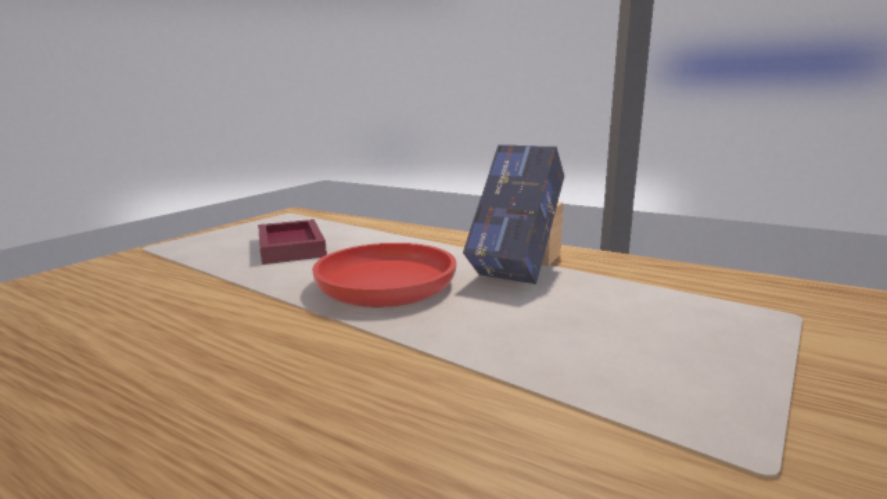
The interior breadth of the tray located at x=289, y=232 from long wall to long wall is 4.9 cm.
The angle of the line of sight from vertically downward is 72 deg.
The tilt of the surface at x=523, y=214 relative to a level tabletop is 47 deg.
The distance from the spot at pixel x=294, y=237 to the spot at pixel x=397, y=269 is 16.5 cm.
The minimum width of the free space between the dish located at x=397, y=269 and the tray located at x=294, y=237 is 4.7 cm.
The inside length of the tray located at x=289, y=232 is 8.5 cm.
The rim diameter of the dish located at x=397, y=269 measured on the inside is 11.9 cm.
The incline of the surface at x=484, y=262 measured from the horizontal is 44 deg.
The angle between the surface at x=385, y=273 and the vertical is 90 deg.
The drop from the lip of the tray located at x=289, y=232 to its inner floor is 1.0 cm.
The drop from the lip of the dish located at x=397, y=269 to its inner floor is 1.6 cm.
